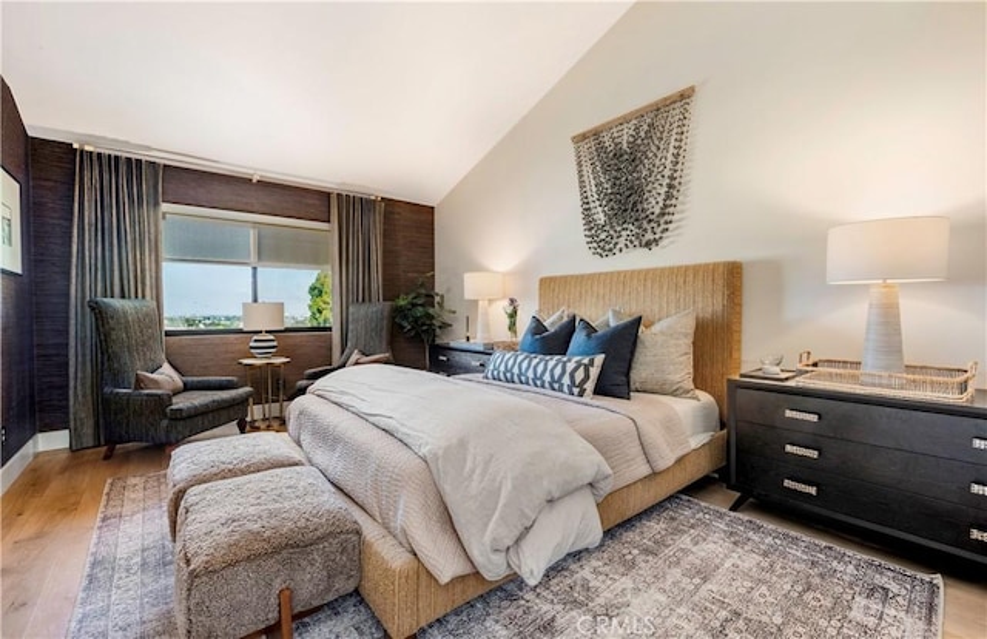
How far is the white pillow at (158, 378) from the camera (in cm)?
337.3
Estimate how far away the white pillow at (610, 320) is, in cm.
298.6
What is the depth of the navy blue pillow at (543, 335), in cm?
301.4
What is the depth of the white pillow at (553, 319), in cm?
339.1
